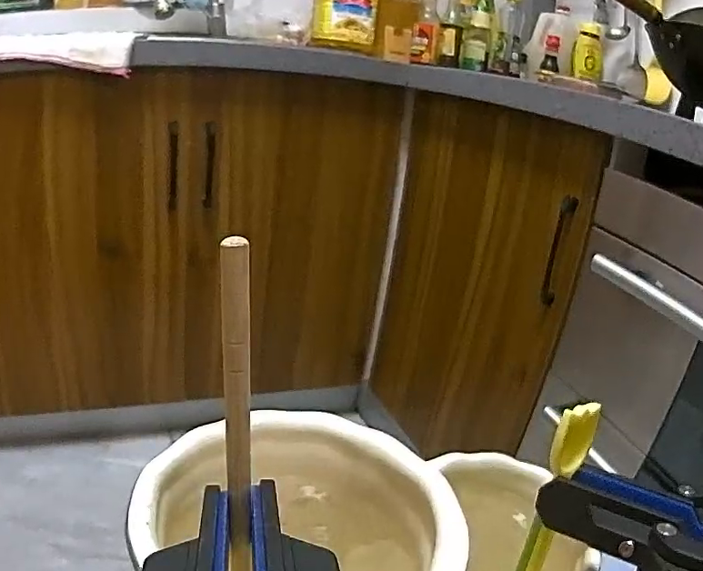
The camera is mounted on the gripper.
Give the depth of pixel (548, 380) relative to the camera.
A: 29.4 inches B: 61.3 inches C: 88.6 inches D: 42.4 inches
A: 29.4 inches
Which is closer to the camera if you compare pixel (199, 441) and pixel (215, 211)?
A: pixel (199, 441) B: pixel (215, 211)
A: pixel (199, 441)
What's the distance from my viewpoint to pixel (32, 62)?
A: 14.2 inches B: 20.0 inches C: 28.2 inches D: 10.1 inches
C: 28.2 inches
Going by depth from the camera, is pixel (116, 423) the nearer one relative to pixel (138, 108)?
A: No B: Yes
A: No
